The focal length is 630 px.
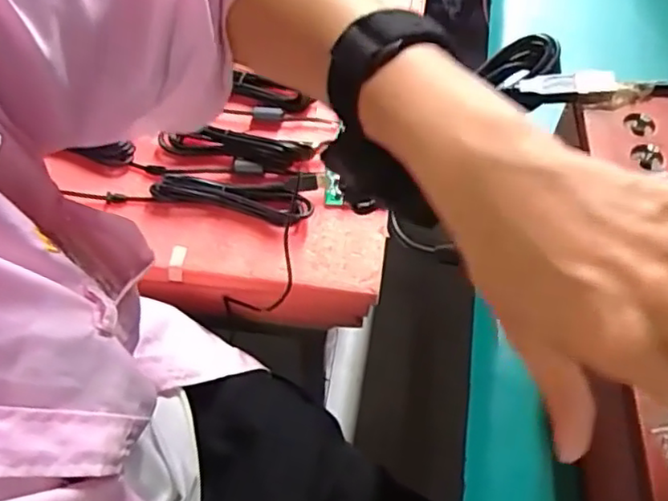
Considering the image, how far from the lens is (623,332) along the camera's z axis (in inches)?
7.80

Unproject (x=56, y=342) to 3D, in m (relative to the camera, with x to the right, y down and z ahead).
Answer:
(-0.118, 0.039, 0.269)

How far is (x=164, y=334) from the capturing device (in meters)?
0.51

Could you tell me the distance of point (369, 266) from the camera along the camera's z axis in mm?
571

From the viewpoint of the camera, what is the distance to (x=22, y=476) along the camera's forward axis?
261 millimetres

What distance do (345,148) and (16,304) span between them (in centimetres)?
15.6

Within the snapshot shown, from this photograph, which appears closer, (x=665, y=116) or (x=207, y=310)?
(x=665, y=116)

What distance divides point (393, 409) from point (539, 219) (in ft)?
3.00

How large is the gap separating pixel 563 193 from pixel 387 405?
0.92 m

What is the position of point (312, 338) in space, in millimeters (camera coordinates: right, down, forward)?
(-23, 93, 672)

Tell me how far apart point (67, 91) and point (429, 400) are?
892mm

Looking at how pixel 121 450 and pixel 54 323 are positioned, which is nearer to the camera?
pixel 54 323

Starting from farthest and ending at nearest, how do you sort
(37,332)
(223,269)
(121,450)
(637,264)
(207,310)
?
(207,310) > (223,269) > (121,450) > (37,332) > (637,264)

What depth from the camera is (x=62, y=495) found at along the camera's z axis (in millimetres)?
274

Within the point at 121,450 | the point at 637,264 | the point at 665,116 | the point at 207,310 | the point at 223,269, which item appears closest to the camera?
the point at 637,264

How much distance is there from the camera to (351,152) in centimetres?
29.7

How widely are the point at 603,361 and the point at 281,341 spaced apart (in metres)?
0.49

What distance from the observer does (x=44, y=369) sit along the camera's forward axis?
0.27 metres

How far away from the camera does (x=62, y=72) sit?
0.25 meters

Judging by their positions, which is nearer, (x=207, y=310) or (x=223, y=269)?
(x=223, y=269)

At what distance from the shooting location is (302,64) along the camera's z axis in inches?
11.42

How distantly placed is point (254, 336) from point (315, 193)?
179mm

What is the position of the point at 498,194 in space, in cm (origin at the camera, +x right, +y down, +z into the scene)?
(5.7, -1.9, 22.1)
